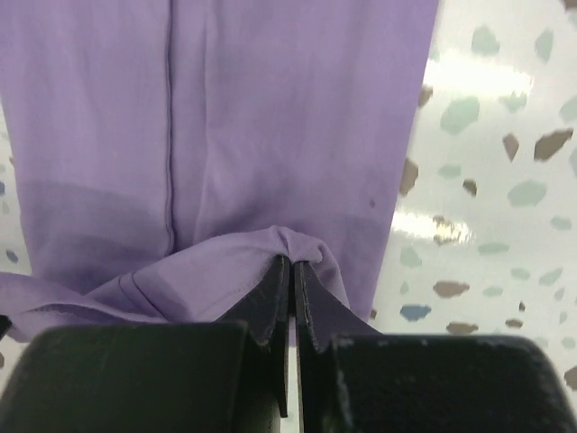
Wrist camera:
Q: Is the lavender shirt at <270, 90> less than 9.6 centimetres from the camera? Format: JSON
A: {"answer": false}
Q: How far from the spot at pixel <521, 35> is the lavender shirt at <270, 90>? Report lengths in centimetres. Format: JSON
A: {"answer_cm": 12.3}
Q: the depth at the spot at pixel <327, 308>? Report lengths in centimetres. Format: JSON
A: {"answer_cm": 8.8}
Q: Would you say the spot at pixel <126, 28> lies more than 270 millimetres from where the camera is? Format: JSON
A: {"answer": false}
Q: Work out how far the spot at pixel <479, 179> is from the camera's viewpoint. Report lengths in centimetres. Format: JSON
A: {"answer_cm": 19.2}
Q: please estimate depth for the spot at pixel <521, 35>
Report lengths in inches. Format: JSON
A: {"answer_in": 6.6}
